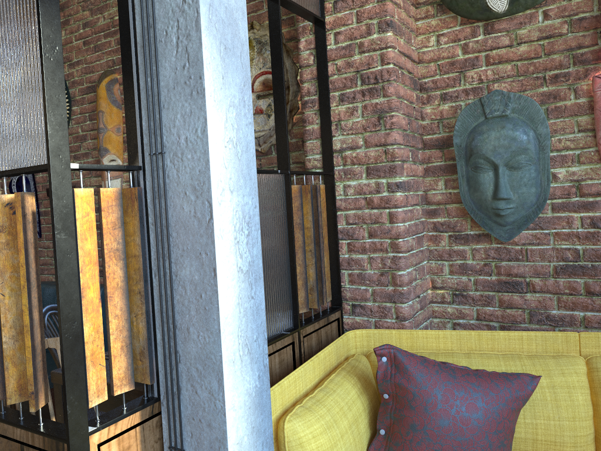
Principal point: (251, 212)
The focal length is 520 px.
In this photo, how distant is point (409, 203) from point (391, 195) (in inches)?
4.6

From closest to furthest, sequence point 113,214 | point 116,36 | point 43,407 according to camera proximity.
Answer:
1. point 113,214
2. point 43,407
3. point 116,36

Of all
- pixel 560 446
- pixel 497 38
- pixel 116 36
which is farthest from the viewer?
pixel 116 36

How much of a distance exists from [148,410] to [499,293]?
166 cm

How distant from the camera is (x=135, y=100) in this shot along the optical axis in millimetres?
1317

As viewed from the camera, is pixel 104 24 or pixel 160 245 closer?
pixel 160 245

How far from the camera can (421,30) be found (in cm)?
238

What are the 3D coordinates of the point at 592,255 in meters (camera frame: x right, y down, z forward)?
(1.36, 0.17, 2.06)

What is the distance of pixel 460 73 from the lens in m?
2.31

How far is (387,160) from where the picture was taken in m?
2.15

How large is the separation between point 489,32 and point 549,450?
1.65 metres

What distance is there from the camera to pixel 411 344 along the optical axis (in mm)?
2081

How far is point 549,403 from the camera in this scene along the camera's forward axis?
175 centimetres

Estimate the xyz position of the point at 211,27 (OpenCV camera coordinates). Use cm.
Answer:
(-9, -43, 122)

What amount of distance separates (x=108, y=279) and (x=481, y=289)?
5.69ft

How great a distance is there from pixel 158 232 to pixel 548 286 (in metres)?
1.72

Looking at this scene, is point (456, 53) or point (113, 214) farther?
point (456, 53)

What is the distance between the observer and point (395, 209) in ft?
7.02

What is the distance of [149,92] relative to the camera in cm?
129

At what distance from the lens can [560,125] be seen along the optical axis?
6.88 ft

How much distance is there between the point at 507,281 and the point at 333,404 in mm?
1083

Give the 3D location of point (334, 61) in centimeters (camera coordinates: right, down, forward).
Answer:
(36, -66, 226)

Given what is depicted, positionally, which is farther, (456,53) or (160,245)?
(456,53)
